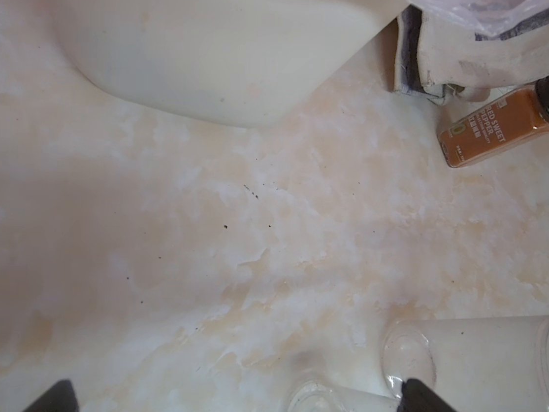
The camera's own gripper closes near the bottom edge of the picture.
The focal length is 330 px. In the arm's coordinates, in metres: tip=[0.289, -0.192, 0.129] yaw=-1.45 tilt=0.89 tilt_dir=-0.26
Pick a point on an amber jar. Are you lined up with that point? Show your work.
Amber jar: pixel (539, 106)
Spot straight below the gripper: (159, 361)
Offset right in the image ≈ 0.296 m
Offset up in the image ≈ 0.186 m
Image right, in the arm's axes = (cos(yaw), sin(yaw)) = (cos(-1.45), sin(-1.45)) = (0.121, -0.993)
Image up, in the arm's axes = (-sin(yaw), cos(yaw)) = (0.993, 0.121)
Move = offset right × image right + offset up × image up = 0.296 × (0.121, -0.993) + 0.186 × (0.993, 0.121) = (0.221, -0.271) m
Goal = tip + move = (0.289, -0.192) + (0.221, -0.271) = (0.510, -0.463) m
Distance to move = √(0.221² + (-0.271)²) = 0.350 m
Lined up (within 0.02 m)? 0.350 ≥ 0.02, so no
